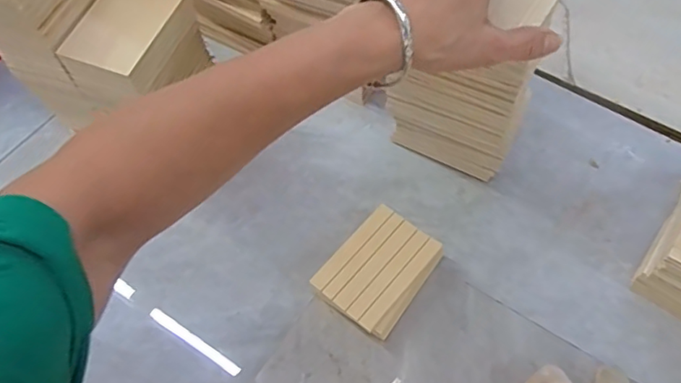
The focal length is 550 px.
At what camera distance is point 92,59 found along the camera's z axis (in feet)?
1.606

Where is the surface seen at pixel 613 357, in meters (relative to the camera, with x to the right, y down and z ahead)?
(0.253, 0.153, 0.490)

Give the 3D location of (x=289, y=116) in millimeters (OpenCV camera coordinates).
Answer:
(-28, -42, 315)

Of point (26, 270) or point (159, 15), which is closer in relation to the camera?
point (26, 270)

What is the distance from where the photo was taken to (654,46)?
668 mm

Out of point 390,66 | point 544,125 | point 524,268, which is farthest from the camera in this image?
point 544,125

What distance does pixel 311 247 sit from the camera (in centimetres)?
56.3

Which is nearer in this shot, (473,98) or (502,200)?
(473,98)

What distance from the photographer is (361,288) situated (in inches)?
19.59

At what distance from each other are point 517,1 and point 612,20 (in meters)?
0.367

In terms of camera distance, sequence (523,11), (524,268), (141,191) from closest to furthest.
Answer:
(141,191) → (523,11) → (524,268)

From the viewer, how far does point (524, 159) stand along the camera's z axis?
1.975ft

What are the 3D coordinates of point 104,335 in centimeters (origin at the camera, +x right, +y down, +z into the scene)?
(-22.2, 13.7, 51.7)

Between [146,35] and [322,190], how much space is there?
0.748ft

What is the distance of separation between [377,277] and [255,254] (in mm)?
135

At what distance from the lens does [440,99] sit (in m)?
0.510

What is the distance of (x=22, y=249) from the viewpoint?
0.239 metres

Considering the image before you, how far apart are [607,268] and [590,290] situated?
30 millimetres

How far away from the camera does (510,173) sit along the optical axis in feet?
1.953

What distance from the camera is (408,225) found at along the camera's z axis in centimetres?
52.7

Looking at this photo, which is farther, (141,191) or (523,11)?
(523,11)

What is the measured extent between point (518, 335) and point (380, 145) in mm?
254

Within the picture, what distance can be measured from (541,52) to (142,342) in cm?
42.4
